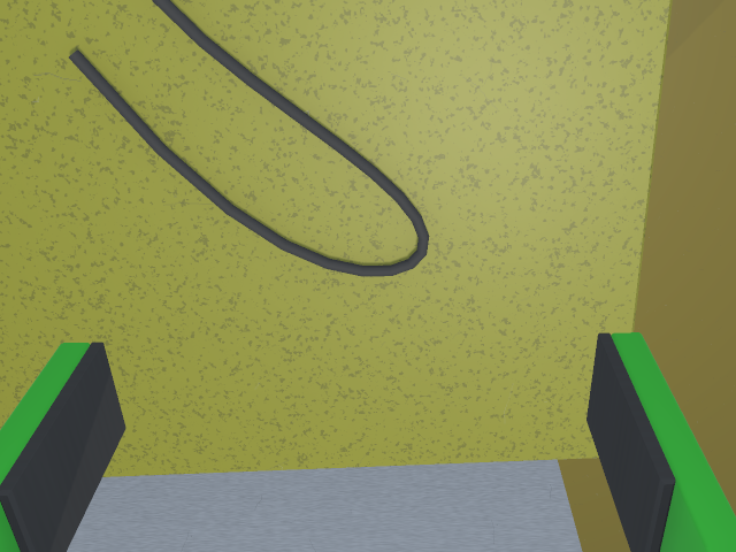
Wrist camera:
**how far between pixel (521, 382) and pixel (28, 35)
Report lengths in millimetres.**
Somewhere around 362 millimetres.

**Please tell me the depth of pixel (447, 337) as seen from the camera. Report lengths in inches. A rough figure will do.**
About 19 inches from the camera.

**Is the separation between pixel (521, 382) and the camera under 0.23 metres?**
no

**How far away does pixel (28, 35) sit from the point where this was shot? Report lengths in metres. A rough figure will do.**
It's 0.40 metres away.

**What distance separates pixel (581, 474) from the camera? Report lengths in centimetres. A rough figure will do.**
I'd say 170 centimetres.

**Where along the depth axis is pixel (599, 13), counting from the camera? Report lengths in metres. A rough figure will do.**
0.38 metres.

